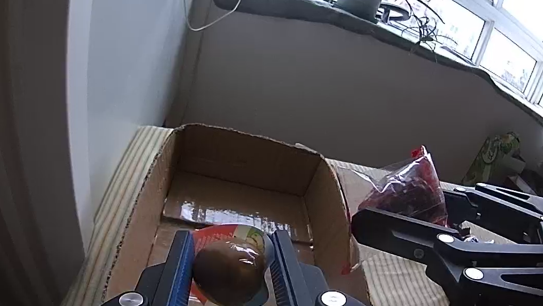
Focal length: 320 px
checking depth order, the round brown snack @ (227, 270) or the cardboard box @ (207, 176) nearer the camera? the round brown snack
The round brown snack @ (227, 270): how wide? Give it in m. approximately 0.025 m
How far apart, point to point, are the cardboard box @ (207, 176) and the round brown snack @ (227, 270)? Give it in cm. approximately 25.7 cm
